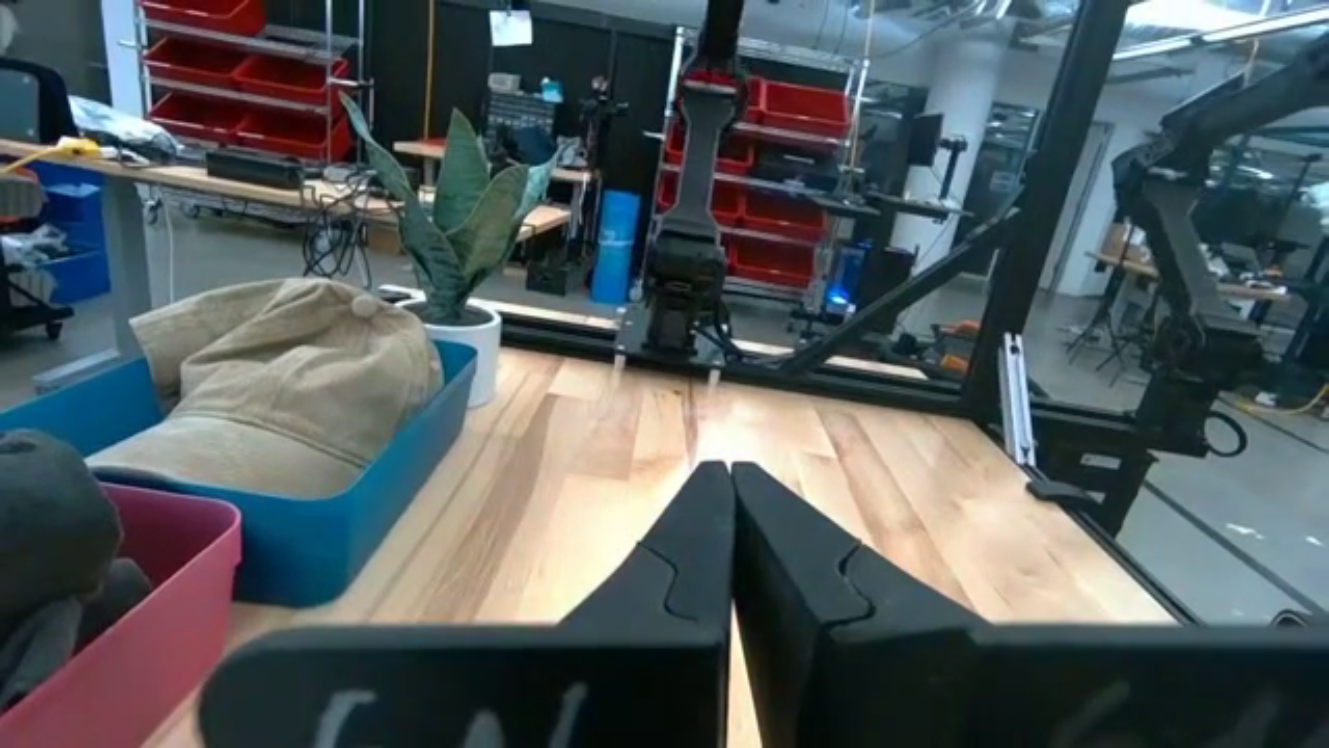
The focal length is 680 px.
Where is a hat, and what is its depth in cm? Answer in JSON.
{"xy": [297, 364], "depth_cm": 40.9}
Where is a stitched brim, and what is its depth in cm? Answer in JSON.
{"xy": [200, 449], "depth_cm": 33.5}
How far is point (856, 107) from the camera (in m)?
4.502
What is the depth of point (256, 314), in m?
0.455
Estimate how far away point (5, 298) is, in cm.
262.8
